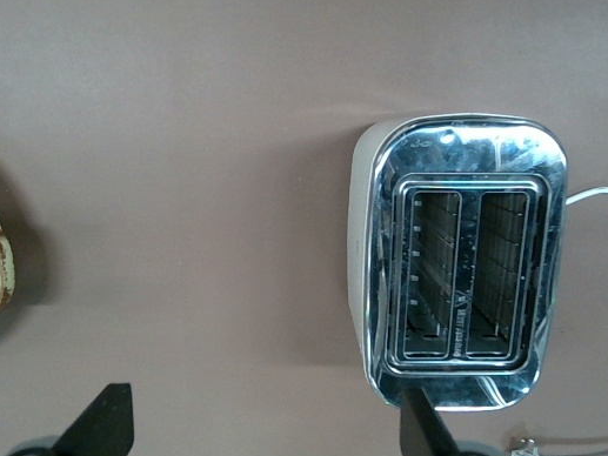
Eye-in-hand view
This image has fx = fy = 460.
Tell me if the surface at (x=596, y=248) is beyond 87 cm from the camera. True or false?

False.

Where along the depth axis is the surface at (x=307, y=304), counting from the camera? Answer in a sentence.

In this image, the depth of the surface at (x=307, y=304) is roughly 55.5 cm.

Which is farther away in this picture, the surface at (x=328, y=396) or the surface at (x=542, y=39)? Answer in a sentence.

Of the surface at (x=328, y=396) and the surface at (x=542, y=39), the more remote from the camera is the surface at (x=328, y=396).

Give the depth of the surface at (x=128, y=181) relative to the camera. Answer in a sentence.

The image puts the surface at (x=128, y=181) at a depth of 52.2 cm.

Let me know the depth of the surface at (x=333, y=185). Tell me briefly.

The depth of the surface at (x=333, y=185) is 52.3 cm.

